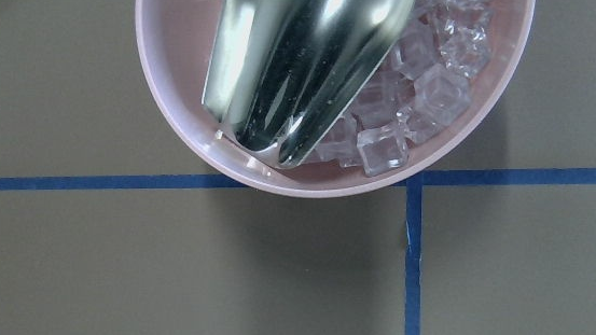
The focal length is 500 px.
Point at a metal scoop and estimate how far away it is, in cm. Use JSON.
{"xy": [301, 51], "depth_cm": 26.8}
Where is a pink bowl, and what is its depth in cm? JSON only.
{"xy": [181, 116], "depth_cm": 26.9}
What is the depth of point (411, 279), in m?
0.33
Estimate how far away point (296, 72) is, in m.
0.27
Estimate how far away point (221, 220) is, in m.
0.36
